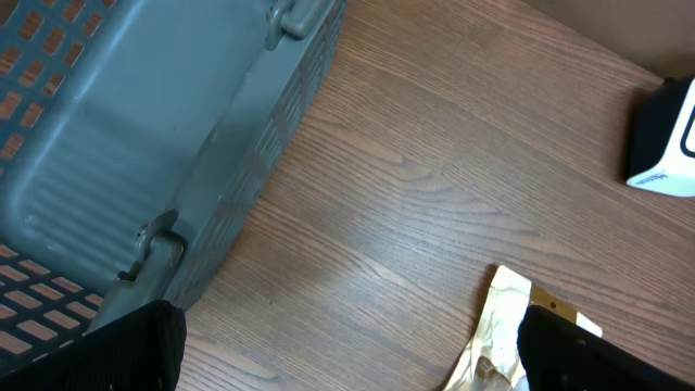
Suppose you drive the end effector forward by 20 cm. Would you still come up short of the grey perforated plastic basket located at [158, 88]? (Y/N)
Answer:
Y
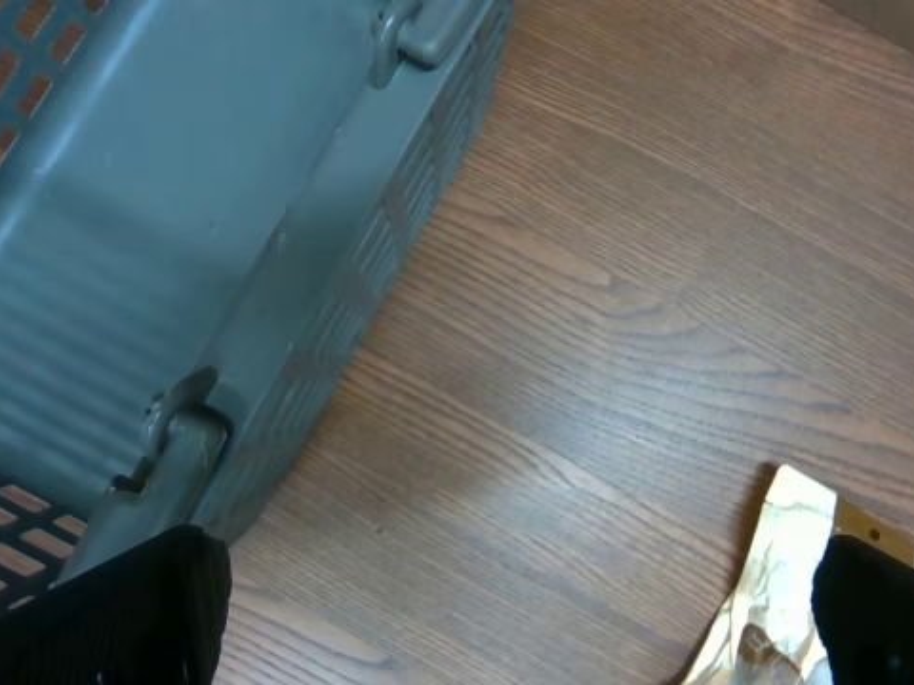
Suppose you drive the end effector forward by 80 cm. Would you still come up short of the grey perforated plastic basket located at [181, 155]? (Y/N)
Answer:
N
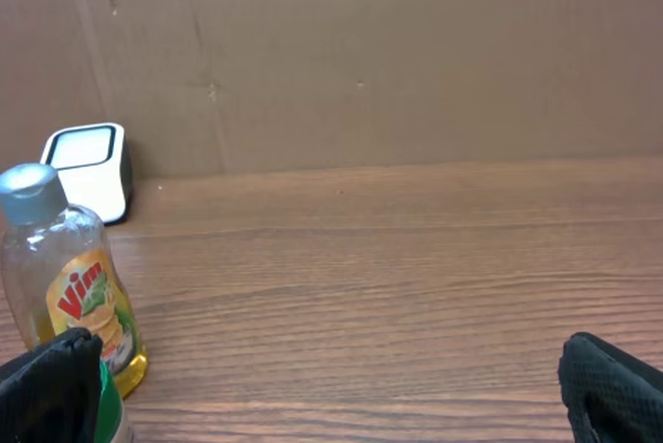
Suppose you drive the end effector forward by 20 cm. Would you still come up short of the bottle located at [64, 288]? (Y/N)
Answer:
N
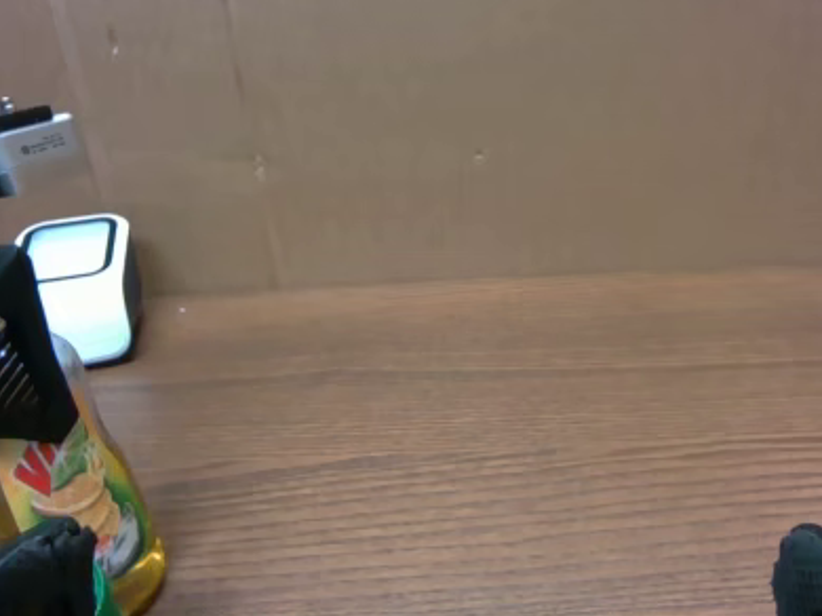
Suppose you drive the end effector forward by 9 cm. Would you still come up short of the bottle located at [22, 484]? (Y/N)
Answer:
Y
